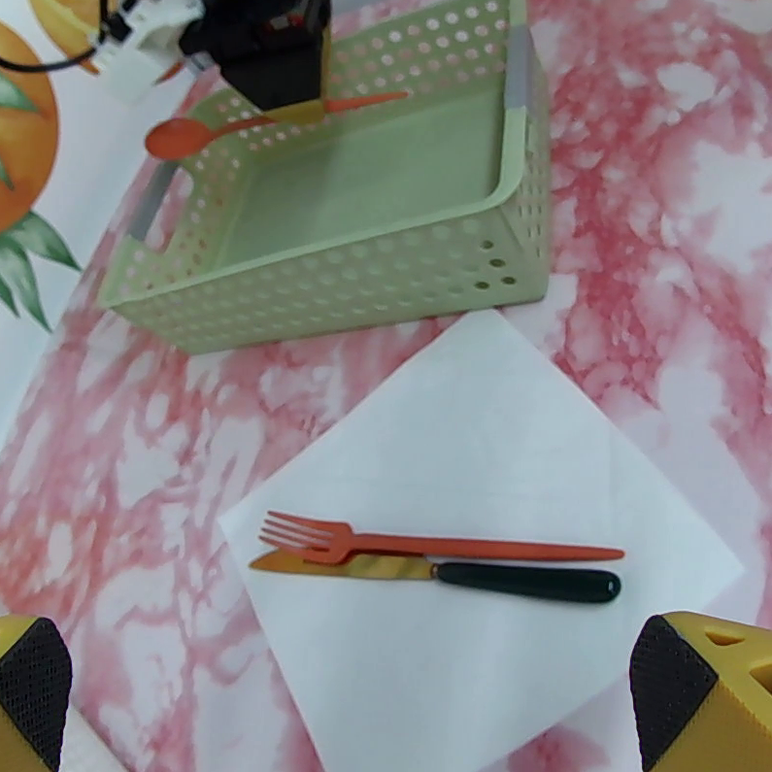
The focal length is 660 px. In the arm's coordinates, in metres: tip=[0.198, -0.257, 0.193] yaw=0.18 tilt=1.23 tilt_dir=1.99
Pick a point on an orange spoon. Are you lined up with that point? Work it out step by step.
Orange spoon: pixel (186, 137)
Where the gripper would land if it went straight down: (583, 703)
Offset right in the picture ~ -0.145 m
Offset up in the picture ~ 0.342 m
Picture right, in the arm's axes = (cos(yaw), sin(yaw)) = (cos(0.18), sin(0.18)) = (0.984, 0.179)
Picture up, in the arm's axes = (-sin(yaw), cos(yaw)) = (-0.179, 0.984)
Move = offset right * picture right + offset up * picture up = -0.145 * (0.984, 0.179) + 0.342 * (-0.179, 0.984) = (-0.204, 0.311) m
New position = tip + move = (0.198, -0.257) + (-0.204, 0.311) = (-0.006, 0.054) m
Distance to move = sqrt((-0.204)**2 + 0.311**2) = 0.372 m
Lined up (within 0.02 m)? 0.372 >= 0.02, so no
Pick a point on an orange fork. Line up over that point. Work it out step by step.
Orange fork: pixel (419, 541)
Where the gripper would land if it went straight down: (583, 703)
Offset right in the picture ~ -0.061 m
Offset up in the picture ~ 0.088 m
Picture right, in the arm's axes = (cos(yaw), sin(yaw)) = (cos(0.18), sin(0.18)) = (0.984, 0.179)
Picture up, in the arm's axes = (-sin(yaw), cos(yaw)) = (-0.179, 0.984)
Move = offset right * picture right + offset up * picture up = -0.061 * (0.984, 0.179) + 0.088 * (-0.179, 0.984) = (-0.076, 0.076) m
New position = tip + move = (0.198, -0.257) + (-0.076, 0.076) = (0.122, -0.181) m
Distance to move = sqrt((-0.076)**2 + 0.076**2) = 0.107 m
Lined up before the move (within 0.02 m)? 0.107 >= 0.02, so no
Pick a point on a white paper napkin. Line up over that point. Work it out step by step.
White paper napkin: pixel (498, 441)
Where the gripper would land if it went straight down: (583, 703)
Offset right in the picture ~ -0.018 m
Offset up in the picture ~ 0.129 m
Picture right, in the arm's axes = (cos(yaw), sin(yaw)) = (cos(0.18), sin(0.18)) = (0.984, 0.179)
Picture up, in the arm's axes = (-sin(yaw), cos(yaw)) = (-0.179, 0.984)
Move = offset right * picture right + offset up * picture up = -0.018 * (0.984, 0.179) + 0.129 * (-0.179, 0.984) = (-0.041, 0.124) m
New position = tip + move = (0.198, -0.257) + (-0.041, 0.124) = (0.157, -0.133) m
Distance to move = sqrt((-0.041)**2 + 0.124**2) = 0.131 m
Lined up before the move (within 0.02 m)? 0.131 >= 0.02, so no
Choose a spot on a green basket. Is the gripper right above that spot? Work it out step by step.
Green basket: pixel (344, 307)
Where the gripper would land if it went straight down: (583, 703)
Offset right in the picture ~ -0.083 m
Offset up in the picture ~ 0.225 m
Picture right, in the arm's axes = (cos(yaw), sin(yaw)) = (cos(0.18), sin(0.18)) = (0.984, 0.179)
Picture up, in the arm's axes = (-sin(yaw), cos(yaw)) = (-0.179, 0.984)
Move = offset right * picture right + offset up * picture up = -0.083 * (0.984, 0.179) + 0.225 * (-0.179, 0.984) = (-0.122, 0.207) m
New position = tip + move = (0.198, -0.257) + (-0.122, 0.207) = (0.076, -0.050) m
Distance to move = sqrt((-0.122)**2 + 0.207**2) = 0.240 m
Lined up (within 0.02 m)? 0.240 >= 0.02, so no
